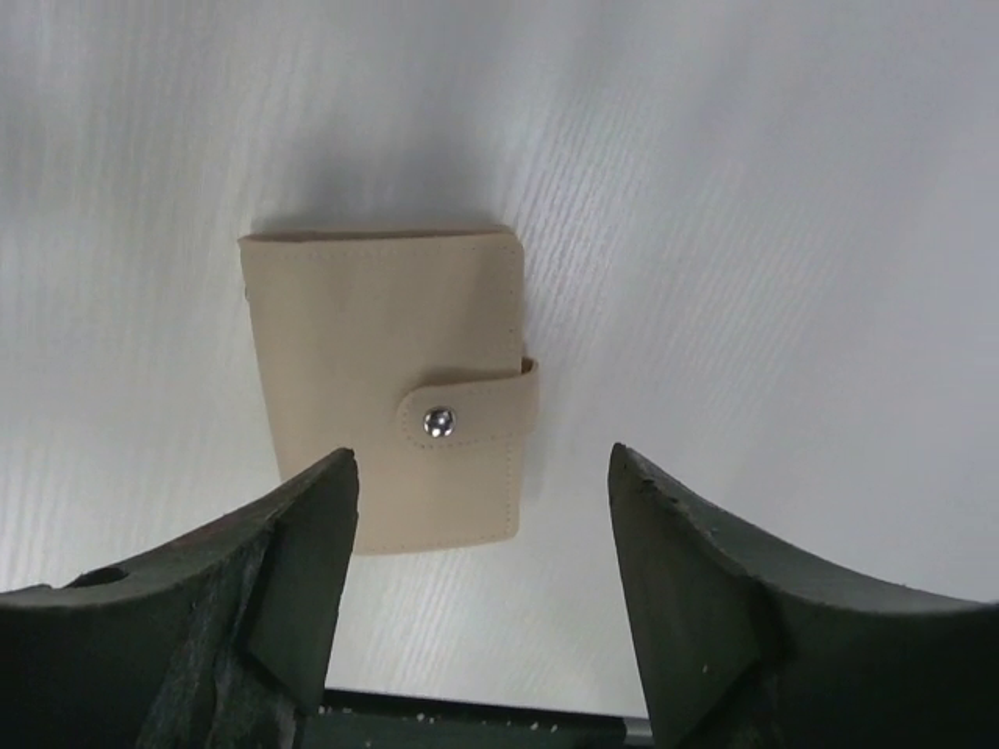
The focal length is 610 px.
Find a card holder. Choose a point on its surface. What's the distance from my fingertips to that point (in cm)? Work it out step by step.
Where the fingertips would meet: pixel (484, 462), depth ≈ 14.9 cm
Card holder: pixel (391, 334), depth ≈ 17.6 cm
Forward = object depth - fingertip depth = 17.6 - 14.9 = 2.7 cm
Right of the fingertips ≈ -2.7 cm
Down from the fingertips ≈ -3.3 cm
Straight-line distance = √(forward² + right² + down²) = √(2.7² + (-2.7)² + (-3.3)²) = 5.0 cm
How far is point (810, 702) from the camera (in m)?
0.06
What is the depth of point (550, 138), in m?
0.17
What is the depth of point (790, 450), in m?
0.23
